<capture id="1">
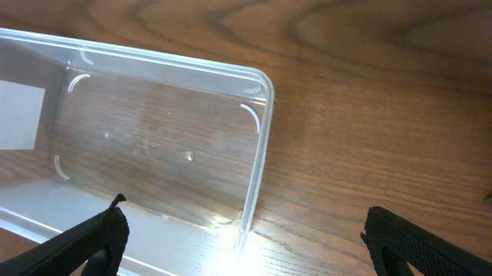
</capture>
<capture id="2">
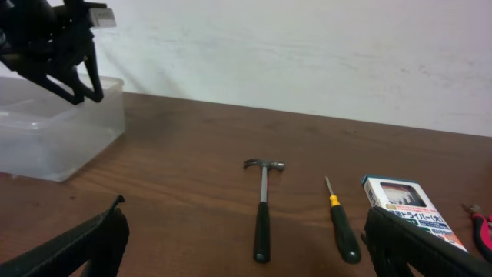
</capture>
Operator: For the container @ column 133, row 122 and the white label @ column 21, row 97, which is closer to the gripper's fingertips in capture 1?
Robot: the container
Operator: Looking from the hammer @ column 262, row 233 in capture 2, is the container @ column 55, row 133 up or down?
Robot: up
